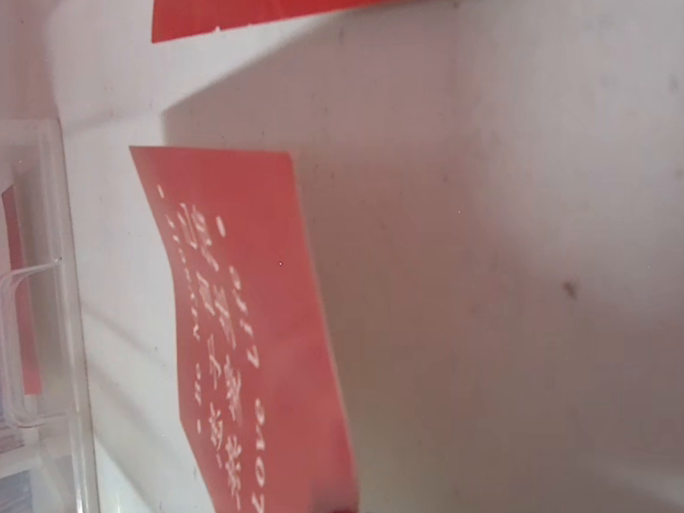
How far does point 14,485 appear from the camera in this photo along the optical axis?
35.1 cm

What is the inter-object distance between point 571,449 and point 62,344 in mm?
327

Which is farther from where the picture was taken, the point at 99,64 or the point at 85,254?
the point at 85,254

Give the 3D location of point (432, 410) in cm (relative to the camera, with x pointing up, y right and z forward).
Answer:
(-2.5, 1.6, 11.1)

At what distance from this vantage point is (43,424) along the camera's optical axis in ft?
1.18

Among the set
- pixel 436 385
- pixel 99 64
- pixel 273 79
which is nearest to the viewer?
pixel 436 385

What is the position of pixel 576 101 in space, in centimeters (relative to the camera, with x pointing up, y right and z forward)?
(1.9, 3.0, 7.8)

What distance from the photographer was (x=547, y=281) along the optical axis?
8.6 cm

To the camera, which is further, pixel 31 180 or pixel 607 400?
pixel 31 180

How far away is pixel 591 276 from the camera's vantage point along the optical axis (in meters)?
0.08

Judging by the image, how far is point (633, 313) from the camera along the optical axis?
77mm

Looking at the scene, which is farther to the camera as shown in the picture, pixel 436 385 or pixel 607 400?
pixel 436 385

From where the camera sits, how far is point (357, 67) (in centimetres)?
11.4

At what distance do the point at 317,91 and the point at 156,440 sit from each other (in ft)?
0.59

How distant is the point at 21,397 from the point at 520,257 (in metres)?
0.34

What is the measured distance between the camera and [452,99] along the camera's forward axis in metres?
0.10

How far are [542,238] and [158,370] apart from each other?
190 millimetres

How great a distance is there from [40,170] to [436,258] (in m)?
0.31

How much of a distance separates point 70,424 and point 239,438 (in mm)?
270

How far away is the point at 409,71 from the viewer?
0.10m

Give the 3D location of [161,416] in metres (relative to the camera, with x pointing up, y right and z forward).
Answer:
(-0.058, -0.072, 0.245)

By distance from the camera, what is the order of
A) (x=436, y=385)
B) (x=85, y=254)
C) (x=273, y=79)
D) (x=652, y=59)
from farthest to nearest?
(x=85, y=254), (x=273, y=79), (x=436, y=385), (x=652, y=59)

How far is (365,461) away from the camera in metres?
0.13
